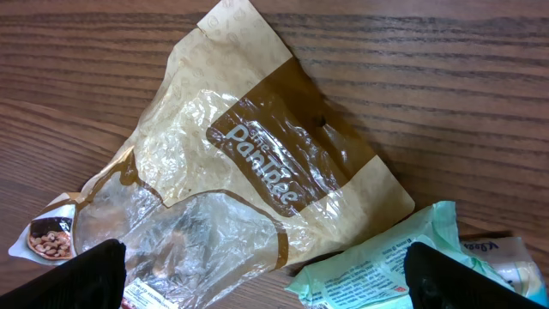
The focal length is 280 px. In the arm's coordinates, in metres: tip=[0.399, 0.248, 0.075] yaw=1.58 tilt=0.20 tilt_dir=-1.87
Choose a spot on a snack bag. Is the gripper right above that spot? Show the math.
Snack bag: at (243, 187)
Where the gripper would land: (293, 178)
Gap right in the picture ≈ -0.028 m
Gap up in the picture ≈ -0.009 m
Picture right, in the arm's axes = (cos(yaw), sin(yaw)) = (cos(1.58), sin(1.58)) = (-0.009, 1.000)
Picture up, in the arm's axes = (-sin(yaw), cos(yaw)) = (-1.000, -0.009)
Move = gap right × picture right + gap up × picture up = -0.028 × (-0.009, 1.000) + (-0.009) × (-1.000, -0.009) = (0.009, -0.028) m
Target = tip + move = (0.399, 0.248) + (0.009, -0.028) = (0.408, 0.220) m
Length of the move = √(0.009² + (-0.028)²) = 0.029 m
Lined up (within 0.02 m)? 0.029 ≥ 0.02, so no
